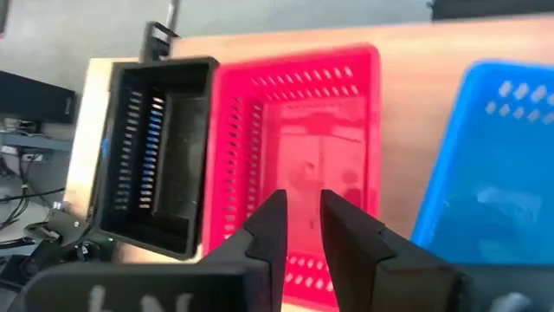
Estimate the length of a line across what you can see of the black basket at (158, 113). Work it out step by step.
Real size: about 15.9 cm
Opposite edges: (145, 248), (165, 61)
Apparent size = sqrt((165 - 145)^2 + (248 - 61)^2) = 188 px
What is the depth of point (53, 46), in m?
2.146
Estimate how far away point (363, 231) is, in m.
0.071
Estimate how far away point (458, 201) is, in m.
0.184
